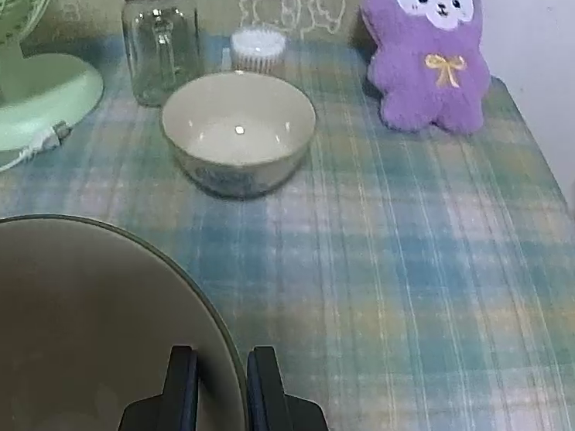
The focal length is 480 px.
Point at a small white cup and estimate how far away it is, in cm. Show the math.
Pixel: (258, 50)
Edges: (229, 46), (284, 52)
Apparent size = sqrt((284 - 229)^2 + (52 - 46)^2) = 55 px
Actual size ≈ 5.3 cm
Distance from the camera = focal length * actual size / apparent size = 480 * 5.3 / 55 = 46.3 cm
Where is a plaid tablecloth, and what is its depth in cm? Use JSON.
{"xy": [416, 267], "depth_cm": 35.6}
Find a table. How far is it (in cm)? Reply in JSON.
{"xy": [378, 251], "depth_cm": 36.6}
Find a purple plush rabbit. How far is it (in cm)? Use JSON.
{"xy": [431, 35], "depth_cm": 40.6}
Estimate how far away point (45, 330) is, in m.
0.15
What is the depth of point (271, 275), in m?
0.36
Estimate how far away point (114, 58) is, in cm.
55.4
